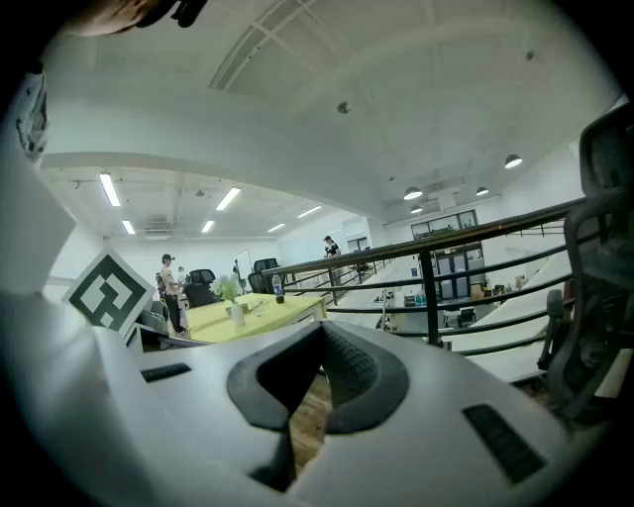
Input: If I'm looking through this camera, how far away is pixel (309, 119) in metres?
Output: Looking through the camera, pixel (309, 119) is about 2.24 m away.
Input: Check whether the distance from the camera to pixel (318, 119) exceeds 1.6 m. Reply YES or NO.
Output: YES
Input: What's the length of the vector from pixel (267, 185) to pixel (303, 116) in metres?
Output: Pixel (267, 185) and pixel (303, 116) are 1.54 m apart.
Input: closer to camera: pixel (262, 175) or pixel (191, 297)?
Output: Measured from the camera, the closer of pixel (262, 175) and pixel (191, 297) is pixel (191, 297).
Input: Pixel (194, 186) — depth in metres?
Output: Measured from the camera, pixel (194, 186) is 2.60 m away.
